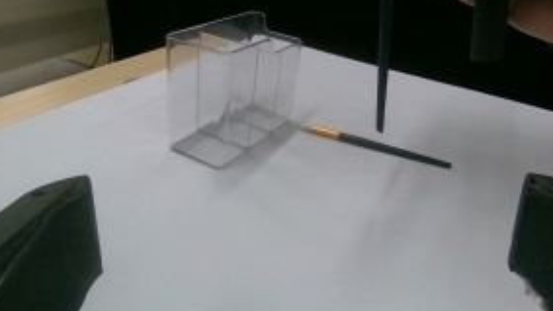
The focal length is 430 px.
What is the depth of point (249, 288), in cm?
25.1
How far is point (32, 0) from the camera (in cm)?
151.9
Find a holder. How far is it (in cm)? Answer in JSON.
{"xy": [235, 88], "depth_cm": 32.5}
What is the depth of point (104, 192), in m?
0.313
